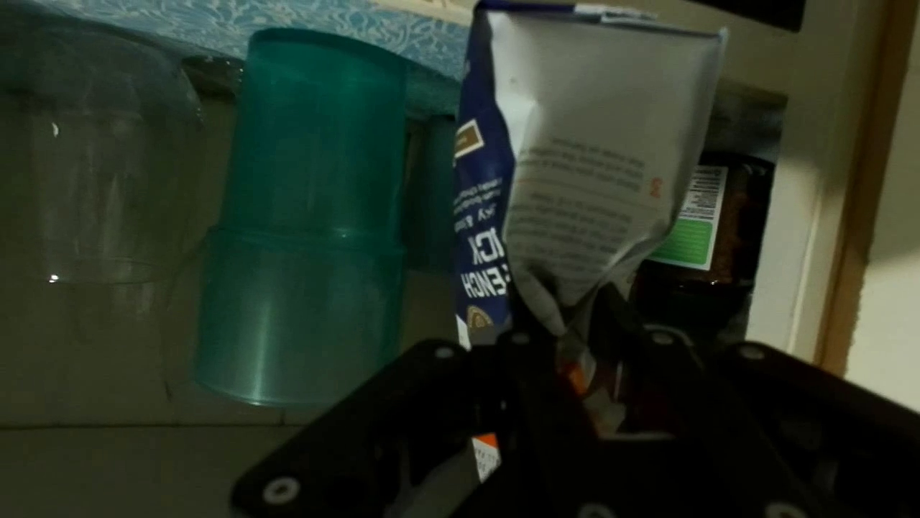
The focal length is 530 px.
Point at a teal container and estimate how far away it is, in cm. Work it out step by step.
Position in the image: (314, 177)
Edges: (236, 125), (404, 146)
Span in the image = √((404 - 236)² + (146 - 125)²) = 169 px
Real span ≈ 7.1 cm
Distance = focal length · real span / span in the image = 530 · 7.1 / 169 = 22.3 cm
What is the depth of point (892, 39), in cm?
15.9
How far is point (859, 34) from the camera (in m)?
0.173
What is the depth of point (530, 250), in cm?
14.2
